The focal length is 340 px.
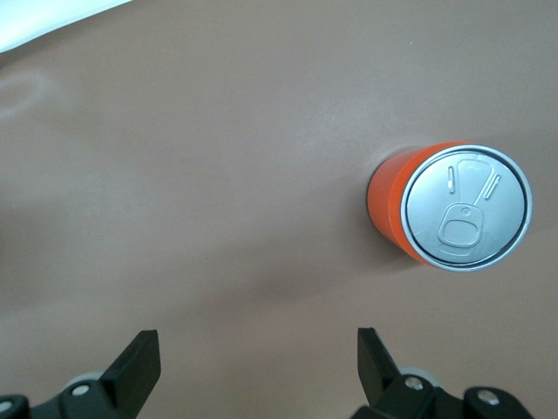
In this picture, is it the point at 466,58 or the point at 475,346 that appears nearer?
the point at 466,58

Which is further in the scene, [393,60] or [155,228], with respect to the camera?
[155,228]

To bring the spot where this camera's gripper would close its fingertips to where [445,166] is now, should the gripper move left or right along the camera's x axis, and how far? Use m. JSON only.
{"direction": "right", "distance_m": 0.221}

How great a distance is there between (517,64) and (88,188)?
84.0cm

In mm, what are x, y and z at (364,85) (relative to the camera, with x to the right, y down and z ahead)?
(153, -228, 613)

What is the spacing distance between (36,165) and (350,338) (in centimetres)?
73.1

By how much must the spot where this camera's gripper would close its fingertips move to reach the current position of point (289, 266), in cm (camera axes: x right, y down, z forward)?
(2.8, 5.0, 50.4)

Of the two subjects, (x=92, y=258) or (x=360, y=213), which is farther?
(x=92, y=258)

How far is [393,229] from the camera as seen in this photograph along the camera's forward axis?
0.48m

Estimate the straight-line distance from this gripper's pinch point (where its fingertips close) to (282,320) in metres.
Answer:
0.55

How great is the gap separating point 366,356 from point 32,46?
0.83 metres

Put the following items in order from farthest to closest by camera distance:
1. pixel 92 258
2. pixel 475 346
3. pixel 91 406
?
pixel 92 258 > pixel 475 346 > pixel 91 406

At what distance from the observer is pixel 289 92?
0.62 metres

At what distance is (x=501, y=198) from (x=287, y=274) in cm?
39.0

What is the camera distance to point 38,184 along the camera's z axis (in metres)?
0.69

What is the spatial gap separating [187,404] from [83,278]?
13.83 inches

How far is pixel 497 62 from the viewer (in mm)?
589

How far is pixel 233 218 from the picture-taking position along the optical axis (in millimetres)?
665

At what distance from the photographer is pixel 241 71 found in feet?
2.06

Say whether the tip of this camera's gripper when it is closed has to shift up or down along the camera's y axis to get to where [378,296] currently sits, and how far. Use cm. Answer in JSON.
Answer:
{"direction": "down", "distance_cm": 10.8}

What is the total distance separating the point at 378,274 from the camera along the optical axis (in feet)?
2.15

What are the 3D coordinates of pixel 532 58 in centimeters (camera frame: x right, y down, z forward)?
(43.8, -26.5, 58.3)

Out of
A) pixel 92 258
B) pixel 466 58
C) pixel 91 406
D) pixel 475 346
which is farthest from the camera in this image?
pixel 92 258

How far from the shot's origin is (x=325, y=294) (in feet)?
2.20

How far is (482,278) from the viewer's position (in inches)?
25.13

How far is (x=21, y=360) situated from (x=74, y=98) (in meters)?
0.59

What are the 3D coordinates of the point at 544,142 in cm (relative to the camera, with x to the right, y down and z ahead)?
(47.2, -12.2, 59.9)
